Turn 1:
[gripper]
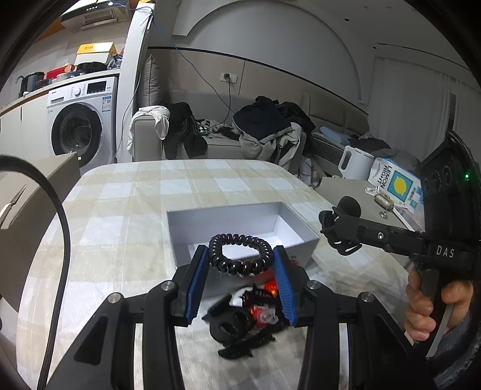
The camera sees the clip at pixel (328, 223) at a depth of 148 mm.
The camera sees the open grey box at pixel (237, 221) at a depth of 281 mm.
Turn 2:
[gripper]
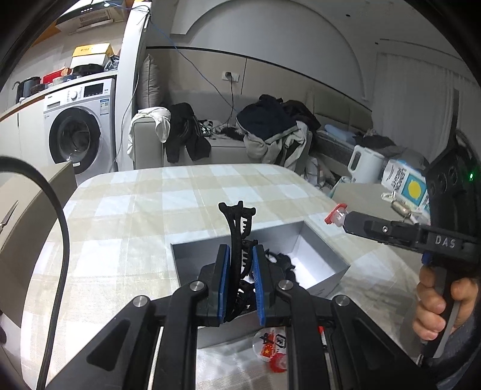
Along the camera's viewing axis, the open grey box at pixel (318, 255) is 227 mm out.
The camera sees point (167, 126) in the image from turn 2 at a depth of 944 mm.
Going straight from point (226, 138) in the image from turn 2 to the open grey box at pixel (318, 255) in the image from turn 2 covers 1209 mm.
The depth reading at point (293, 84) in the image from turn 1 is 1869 mm.
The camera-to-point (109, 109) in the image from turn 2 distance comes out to 863 mm.
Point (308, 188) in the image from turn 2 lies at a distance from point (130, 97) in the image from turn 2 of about 1207 mm.
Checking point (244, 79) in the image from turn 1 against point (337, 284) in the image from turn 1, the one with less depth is point (337, 284) in the image from turn 1.
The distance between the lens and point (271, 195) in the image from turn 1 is 459 mm.
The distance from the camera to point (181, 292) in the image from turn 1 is 73 mm.
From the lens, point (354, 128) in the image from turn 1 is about 2516 mm away.
